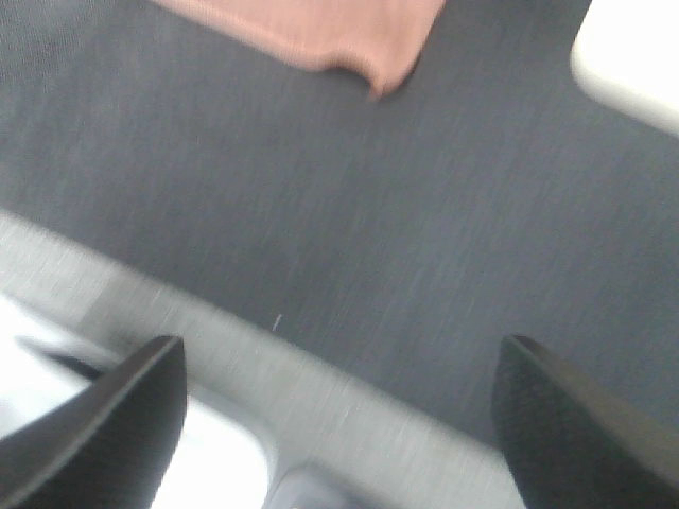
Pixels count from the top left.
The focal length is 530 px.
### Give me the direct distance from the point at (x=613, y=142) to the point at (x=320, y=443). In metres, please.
That's roughly 0.267 metres.

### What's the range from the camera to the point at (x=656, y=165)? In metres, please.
0.348 metres.

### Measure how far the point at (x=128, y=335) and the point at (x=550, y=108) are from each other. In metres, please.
They're about 0.306 metres apart.

